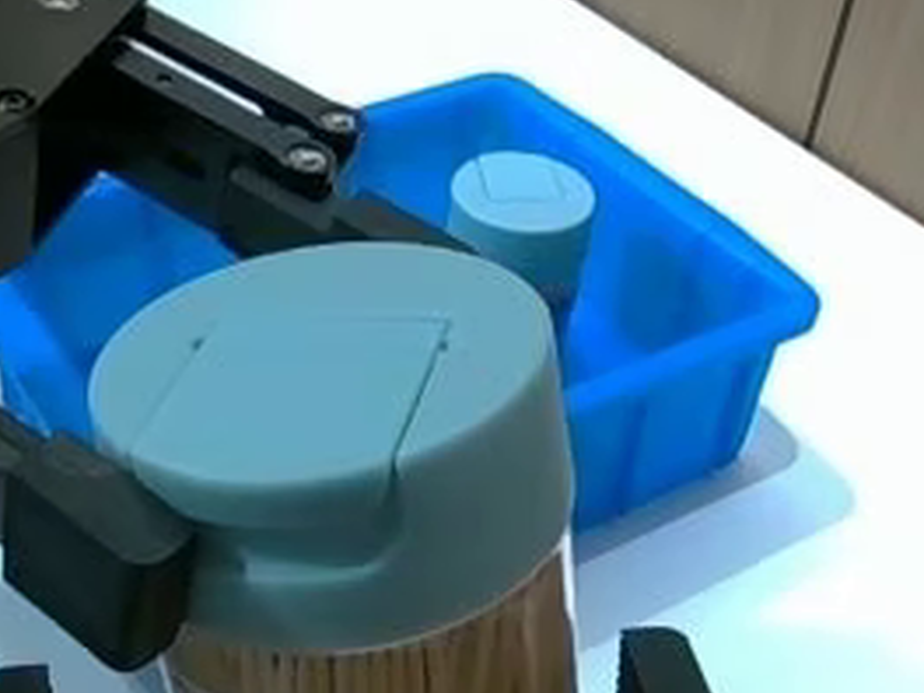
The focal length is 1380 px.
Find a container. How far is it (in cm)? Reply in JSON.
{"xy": [348, 411], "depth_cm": 13.4}
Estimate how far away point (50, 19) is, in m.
0.183
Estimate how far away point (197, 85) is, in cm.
18.7
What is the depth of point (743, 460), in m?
0.491
